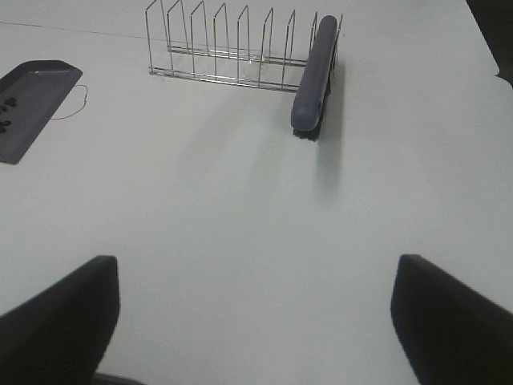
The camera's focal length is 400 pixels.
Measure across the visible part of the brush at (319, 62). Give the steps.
True size ≈ 19.8 cm
Opposite edges: (301, 138), (331, 15)
Apparent size = √((331 - 301)² + (138 - 15)²) = 127 px
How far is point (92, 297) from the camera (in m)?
0.10
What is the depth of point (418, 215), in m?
0.47
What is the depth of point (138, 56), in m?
0.70
